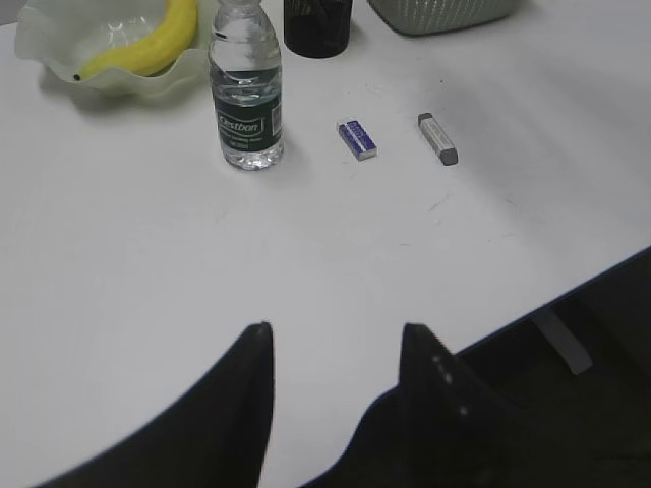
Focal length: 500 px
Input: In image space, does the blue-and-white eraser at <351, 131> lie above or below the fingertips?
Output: above
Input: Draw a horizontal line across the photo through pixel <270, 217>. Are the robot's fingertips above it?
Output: no
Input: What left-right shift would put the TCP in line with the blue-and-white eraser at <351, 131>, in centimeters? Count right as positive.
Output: +2.1
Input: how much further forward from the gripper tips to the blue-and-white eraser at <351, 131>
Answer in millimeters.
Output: 388
